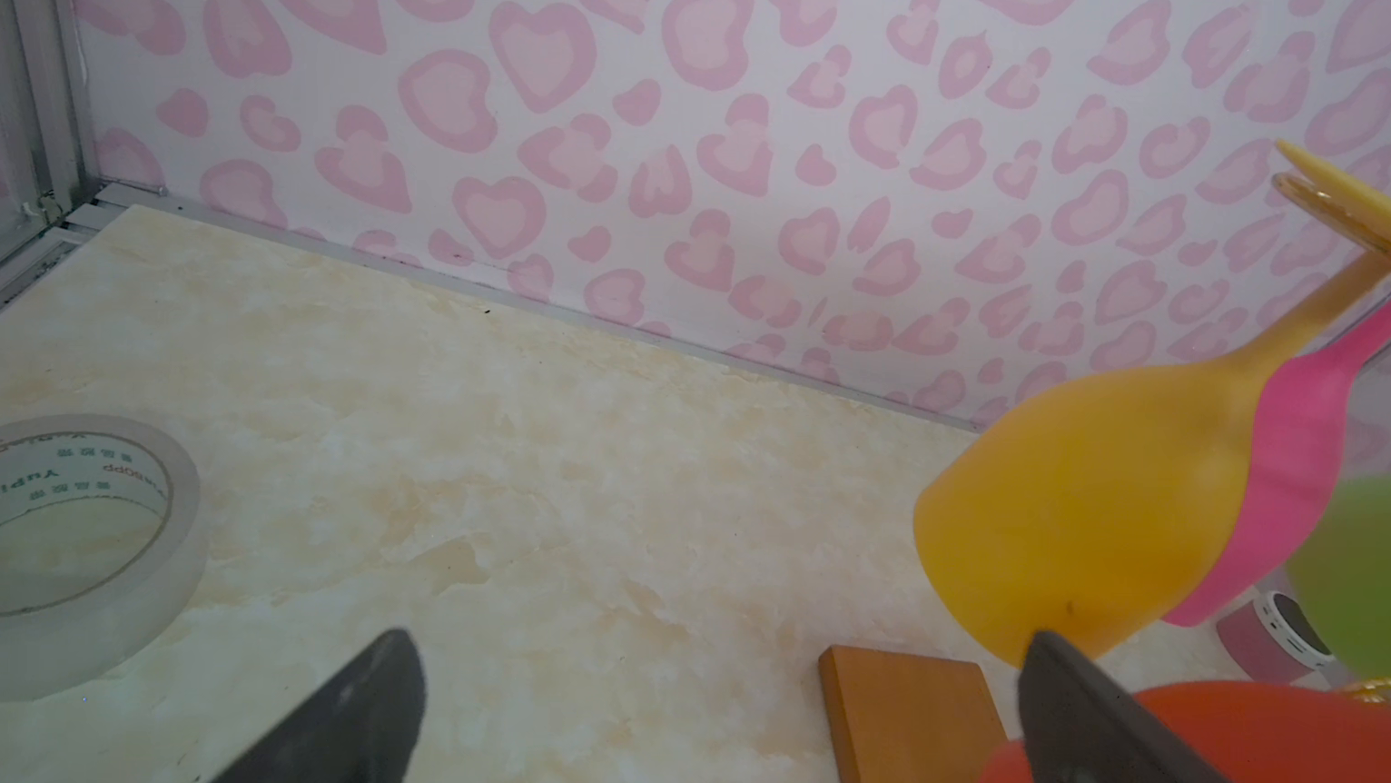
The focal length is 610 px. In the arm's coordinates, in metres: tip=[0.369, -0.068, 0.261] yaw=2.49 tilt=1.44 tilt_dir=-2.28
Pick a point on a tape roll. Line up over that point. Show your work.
Tape roll: at (13, 649)
Where the gripper would land: below the picture
Gap right in the picture: about -0.183 m
Gap up in the picture: about 0.073 m
Picture right, in the arm's axes = (cos(yaw), sin(yaw)) = (cos(2.49), sin(2.49)) = (-0.795, 0.606)
Picture up, in the arm's axes = (-sin(yaw), cos(yaw)) = (-0.606, -0.795)
Move = gap right * picture right + gap up * picture up = -0.183 * (-0.795, 0.606) + 0.073 * (-0.606, -0.795) = (0.101, -0.169) m
Goal = tip + move = (0.369, -0.068) + (0.101, -0.169) = (0.470, -0.237) m
Distance to move = sqrt(0.101^2 + (-0.169)^2) = 0.197 m
Lined up before the move (within 0.02 m)? 0.197 >= 0.02, so no
